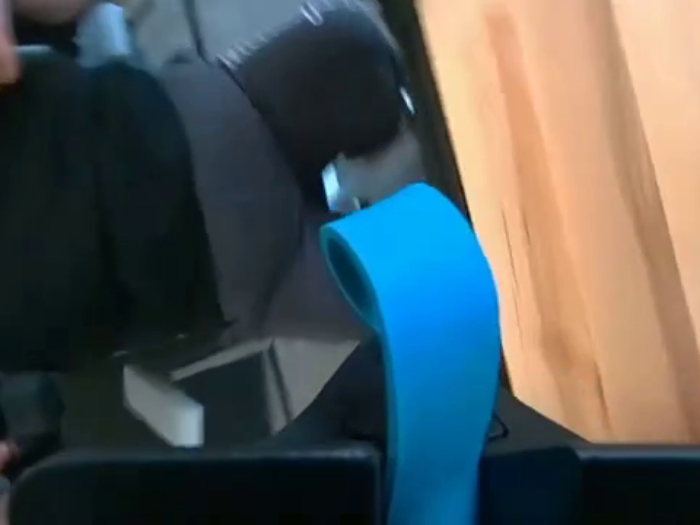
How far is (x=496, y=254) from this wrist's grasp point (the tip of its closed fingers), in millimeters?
168

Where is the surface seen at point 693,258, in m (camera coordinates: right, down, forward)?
(0.145, -0.002, 0.196)

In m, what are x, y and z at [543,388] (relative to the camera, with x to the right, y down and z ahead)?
(0.105, 0.068, 0.253)

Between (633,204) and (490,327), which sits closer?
(490,327)

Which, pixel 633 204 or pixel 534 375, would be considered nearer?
pixel 633 204

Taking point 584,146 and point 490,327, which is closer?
point 490,327

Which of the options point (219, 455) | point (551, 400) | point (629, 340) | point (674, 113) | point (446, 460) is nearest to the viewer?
point (219, 455)

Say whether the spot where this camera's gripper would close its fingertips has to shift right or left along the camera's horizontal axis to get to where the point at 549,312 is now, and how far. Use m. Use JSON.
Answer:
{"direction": "right", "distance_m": 0.092}

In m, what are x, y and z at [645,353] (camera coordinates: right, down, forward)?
(0.137, 0.042, 0.215)

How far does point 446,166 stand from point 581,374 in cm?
13.3

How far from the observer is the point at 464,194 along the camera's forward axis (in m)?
0.27

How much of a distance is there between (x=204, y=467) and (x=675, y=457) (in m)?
0.04

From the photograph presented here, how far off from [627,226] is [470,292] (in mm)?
188

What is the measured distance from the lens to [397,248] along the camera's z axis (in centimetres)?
6.3

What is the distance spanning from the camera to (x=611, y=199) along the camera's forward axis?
21.5 centimetres

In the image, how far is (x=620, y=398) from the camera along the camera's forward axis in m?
0.23

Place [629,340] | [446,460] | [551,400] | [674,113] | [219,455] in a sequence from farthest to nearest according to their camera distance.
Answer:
[551,400] → [629,340] → [674,113] → [446,460] → [219,455]

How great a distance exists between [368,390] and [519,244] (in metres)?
0.20

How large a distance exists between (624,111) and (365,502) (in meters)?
0.23

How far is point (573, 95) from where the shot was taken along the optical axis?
0.22 m

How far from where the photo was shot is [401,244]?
63 millimetres

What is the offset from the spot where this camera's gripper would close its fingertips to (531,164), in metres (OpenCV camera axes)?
(0.080, -0.069, 0.130)

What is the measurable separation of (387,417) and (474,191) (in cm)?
22.0

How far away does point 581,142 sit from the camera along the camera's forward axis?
0.723 ft

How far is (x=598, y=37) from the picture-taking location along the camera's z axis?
0.21 m

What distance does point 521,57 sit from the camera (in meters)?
0.23

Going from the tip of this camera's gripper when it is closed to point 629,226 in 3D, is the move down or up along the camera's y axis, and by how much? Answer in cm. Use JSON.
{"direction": "up", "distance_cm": 3.5}
